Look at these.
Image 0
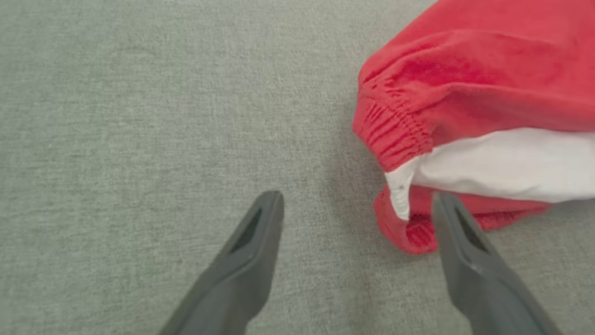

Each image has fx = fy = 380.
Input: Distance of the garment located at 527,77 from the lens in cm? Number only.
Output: 17.7
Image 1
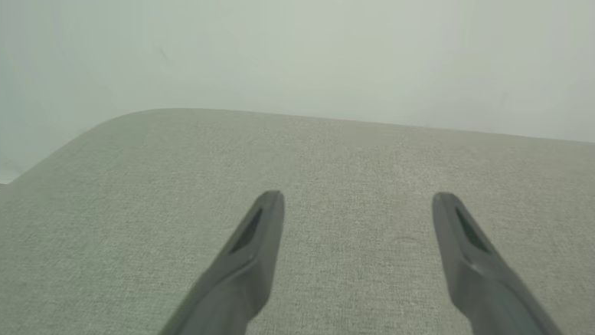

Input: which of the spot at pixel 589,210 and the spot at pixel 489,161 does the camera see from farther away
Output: spot at pixel 489,161
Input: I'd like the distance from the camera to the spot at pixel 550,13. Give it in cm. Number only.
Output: 53.6
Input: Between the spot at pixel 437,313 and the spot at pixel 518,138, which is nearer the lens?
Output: spot at pixel 437,313
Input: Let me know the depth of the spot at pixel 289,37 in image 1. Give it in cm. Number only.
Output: 62.3
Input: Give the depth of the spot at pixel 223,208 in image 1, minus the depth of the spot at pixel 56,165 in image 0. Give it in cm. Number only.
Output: 14.7
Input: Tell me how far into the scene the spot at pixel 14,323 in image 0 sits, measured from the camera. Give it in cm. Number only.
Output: 12.1
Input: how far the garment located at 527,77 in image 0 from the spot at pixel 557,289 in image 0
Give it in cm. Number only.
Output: 10.6
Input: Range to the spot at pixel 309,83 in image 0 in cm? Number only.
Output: 21.1
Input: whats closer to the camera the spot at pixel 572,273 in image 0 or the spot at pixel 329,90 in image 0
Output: spot at pixel 572,273 in image 0
